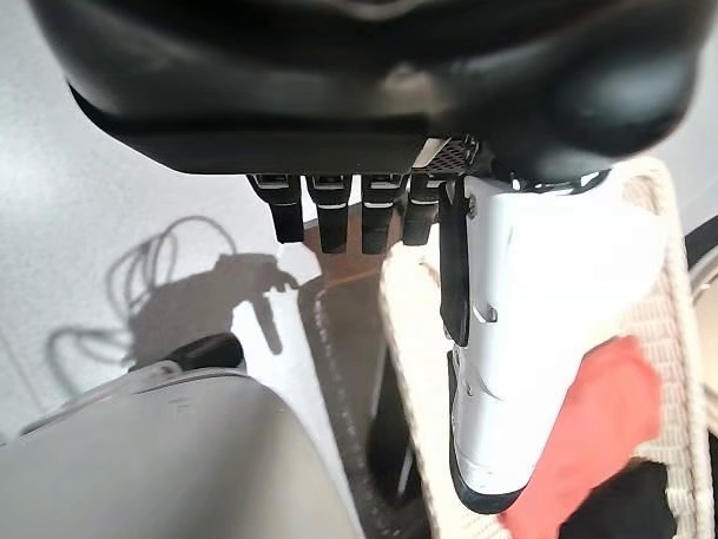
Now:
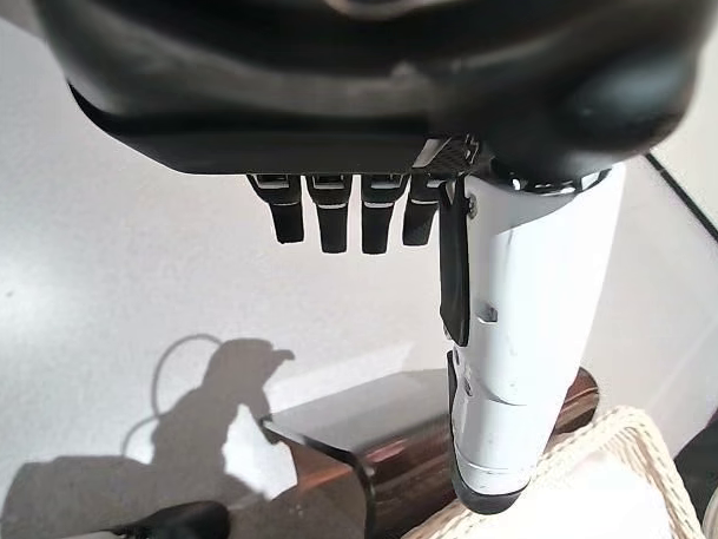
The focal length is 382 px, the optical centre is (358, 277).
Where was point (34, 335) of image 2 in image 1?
[61, 136]
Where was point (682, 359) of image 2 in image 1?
[686, 189]
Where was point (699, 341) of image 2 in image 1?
[708, 173]
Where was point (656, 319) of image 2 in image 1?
[671, 148]
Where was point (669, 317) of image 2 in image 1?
[684, 148]
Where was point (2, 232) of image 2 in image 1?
out of view
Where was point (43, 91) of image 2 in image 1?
out of view
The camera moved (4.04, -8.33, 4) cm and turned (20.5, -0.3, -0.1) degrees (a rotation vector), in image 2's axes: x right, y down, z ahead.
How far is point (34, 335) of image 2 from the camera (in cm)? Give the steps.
Match in image 1: (61, 136)
Lens distortion: small
With the camera's turn undone = (61, 136) rotated by (-20.5, 0.3, 0.1) degrees = (83, 278)
Parallax in y = 278 - 335 = -57 px
Pixels from centre = 278 - 277 = 1 px
Depth = (focal length * move down - pixels from centre * move ahead) / parallax = (382 * (-8.33) - 1 * 4) / (-57) = (-3182.06 - 4) / (-57) = -3186.06 / (-57) = 55.9 cm
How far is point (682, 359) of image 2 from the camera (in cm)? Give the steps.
Match in image 1: (686, 189)
Lens distortion: small
With the camera's turn undone = (686, 189) rotated by (-20.5, 0.3, 0.1) degrees = (684, 328)
Parallax in y = 328 - 359 = -31 px
Pixels from centre = 328 - 277 = 51 px
Depth = (focal length * move down - pixels from centre * move ahead) / parallax = (382 * (-8.33) - 51 * 4) / (-31) = (-3182.06 - 204) / (-31) = -3386.06 / (-31) = 109.2 cm
